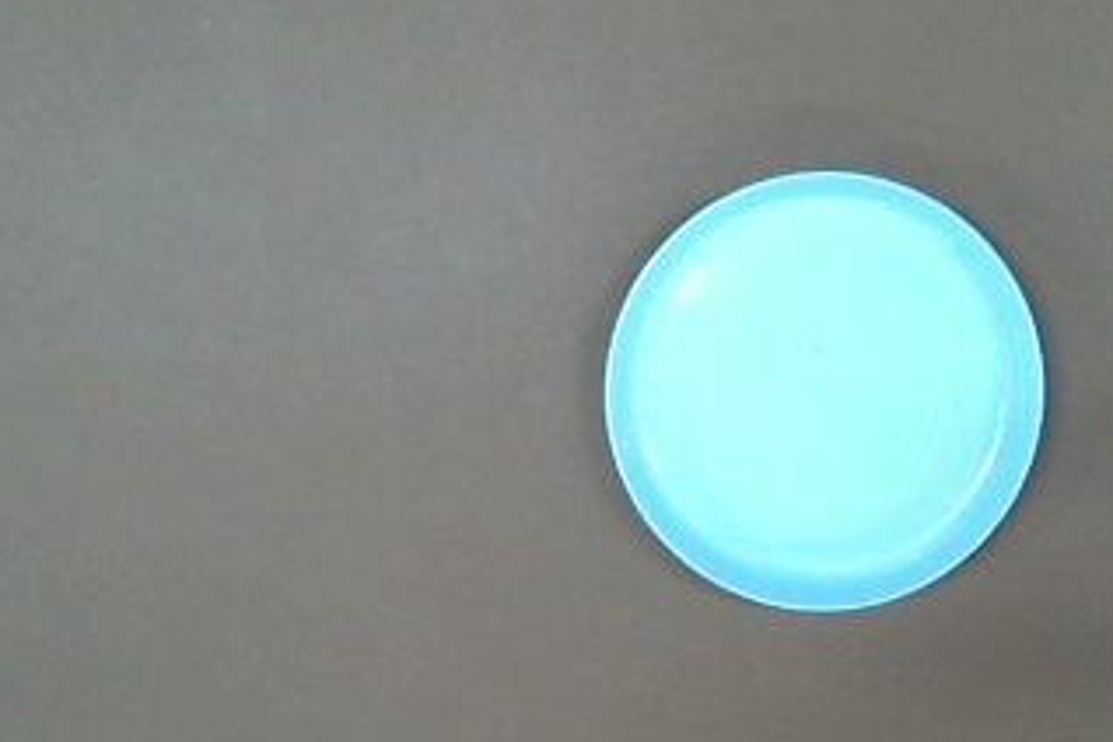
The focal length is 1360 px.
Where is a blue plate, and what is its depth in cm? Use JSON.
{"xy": [827, 390], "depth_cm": 58.8}
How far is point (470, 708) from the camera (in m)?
0.631
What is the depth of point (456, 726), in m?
0.632
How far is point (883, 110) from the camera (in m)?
0.569
